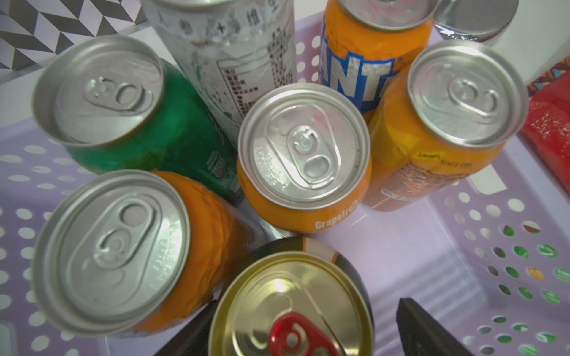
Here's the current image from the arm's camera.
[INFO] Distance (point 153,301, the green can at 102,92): 8.5 cm
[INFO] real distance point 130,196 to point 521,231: 22.8 cm
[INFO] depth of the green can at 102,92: 8.6 cm
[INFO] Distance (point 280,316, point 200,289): 3.3 cm
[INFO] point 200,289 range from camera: 7.6 cm
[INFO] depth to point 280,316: 6.6 cm
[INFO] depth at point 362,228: 19.1 cm
